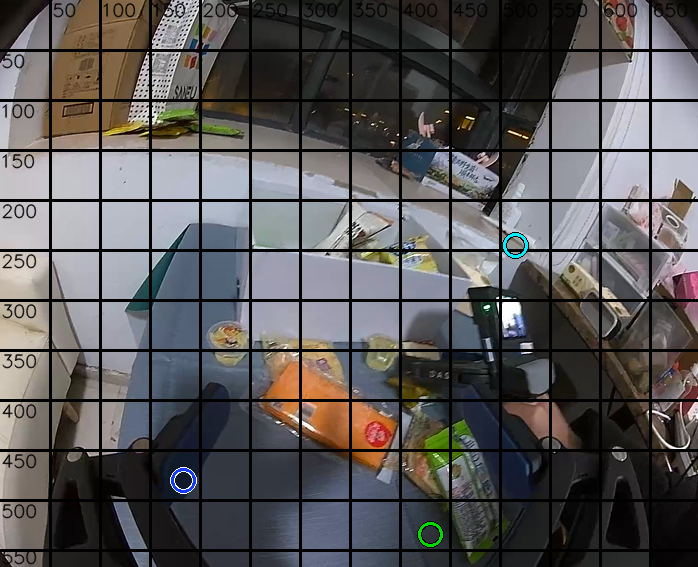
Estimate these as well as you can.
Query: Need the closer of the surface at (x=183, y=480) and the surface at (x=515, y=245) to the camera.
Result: surface at (x=183, y=480)
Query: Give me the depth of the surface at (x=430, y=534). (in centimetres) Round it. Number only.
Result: 17
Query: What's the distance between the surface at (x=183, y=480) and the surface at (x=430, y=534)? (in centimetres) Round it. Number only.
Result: 24
